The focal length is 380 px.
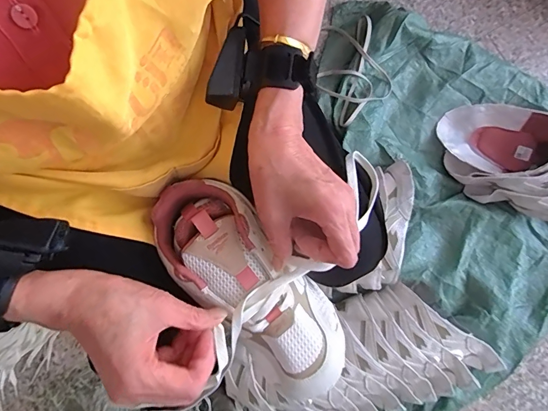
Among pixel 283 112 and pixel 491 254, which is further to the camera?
pixel 491 254

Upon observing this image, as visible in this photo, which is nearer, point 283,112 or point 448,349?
point 283,112

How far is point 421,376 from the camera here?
25.31 inches

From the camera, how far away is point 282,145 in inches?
11.42

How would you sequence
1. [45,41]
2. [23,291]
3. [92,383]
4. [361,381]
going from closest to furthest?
[45,41] < [23,291] < [361,381] < [92,383]

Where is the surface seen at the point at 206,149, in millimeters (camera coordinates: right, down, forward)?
(-66, -56, 358)

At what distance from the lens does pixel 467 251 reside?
0.740m

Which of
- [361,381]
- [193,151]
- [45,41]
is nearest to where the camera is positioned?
[45,41]

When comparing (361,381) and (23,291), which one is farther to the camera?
(361,381)

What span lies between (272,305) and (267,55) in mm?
216

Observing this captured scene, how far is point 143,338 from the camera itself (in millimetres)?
289

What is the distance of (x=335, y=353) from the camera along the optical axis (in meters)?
0.362

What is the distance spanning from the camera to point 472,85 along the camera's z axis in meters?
0.741

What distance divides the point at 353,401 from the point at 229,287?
1.371 feet

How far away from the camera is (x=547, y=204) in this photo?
0.668 metres

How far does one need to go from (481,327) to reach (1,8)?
2.668 ft

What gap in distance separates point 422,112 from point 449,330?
40.7cm

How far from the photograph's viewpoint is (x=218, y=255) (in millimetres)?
340

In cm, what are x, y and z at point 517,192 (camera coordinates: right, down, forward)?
(43.1, -2.7, 68.6)

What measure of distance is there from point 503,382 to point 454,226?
0.977 feet

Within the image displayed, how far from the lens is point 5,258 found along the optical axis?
299mm

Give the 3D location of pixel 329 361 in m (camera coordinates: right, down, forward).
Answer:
(0.049, 0.137, 0.355)

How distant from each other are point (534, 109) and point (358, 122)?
0.319 m
